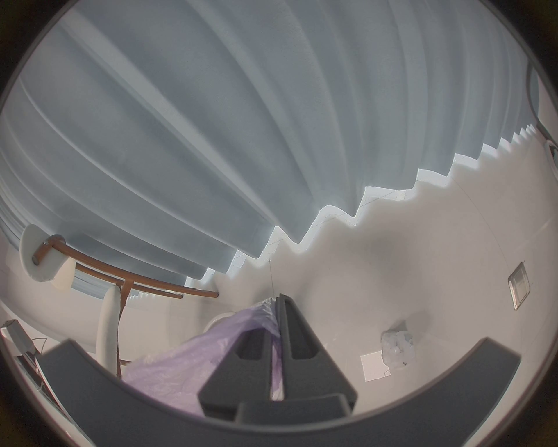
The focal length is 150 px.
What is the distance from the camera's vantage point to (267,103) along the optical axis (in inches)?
9.96

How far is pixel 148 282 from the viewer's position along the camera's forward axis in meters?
0.402

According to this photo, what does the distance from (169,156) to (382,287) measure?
656mm

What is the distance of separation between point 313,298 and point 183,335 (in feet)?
2.503

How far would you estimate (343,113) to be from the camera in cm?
25.1

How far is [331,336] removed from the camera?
367 millimetres

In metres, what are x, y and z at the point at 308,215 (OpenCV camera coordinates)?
(0.105, -0.031, 0.512)

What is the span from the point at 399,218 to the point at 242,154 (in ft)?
1.673

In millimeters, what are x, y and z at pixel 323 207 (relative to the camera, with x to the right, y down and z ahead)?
(169, -64, 547)

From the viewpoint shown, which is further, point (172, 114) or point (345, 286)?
point (345, 286)

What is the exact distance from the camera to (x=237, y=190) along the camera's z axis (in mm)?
429

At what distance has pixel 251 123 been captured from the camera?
26.6cm

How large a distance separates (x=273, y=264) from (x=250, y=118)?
0.492 meters

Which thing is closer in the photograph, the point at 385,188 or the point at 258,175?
the point at 258,175

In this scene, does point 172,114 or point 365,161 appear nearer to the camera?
point 172,114

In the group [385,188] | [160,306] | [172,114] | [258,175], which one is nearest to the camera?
[172,114]

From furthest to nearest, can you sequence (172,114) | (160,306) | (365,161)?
(160,306)
(365,161)
(172,114)

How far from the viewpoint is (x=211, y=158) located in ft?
0.835

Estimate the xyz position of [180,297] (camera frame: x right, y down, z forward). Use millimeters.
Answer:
(-606, 448, 773)

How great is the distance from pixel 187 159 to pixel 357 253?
0.552 m

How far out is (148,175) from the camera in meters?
0.262

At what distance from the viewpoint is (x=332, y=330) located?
0.374m

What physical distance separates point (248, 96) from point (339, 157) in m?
0.235
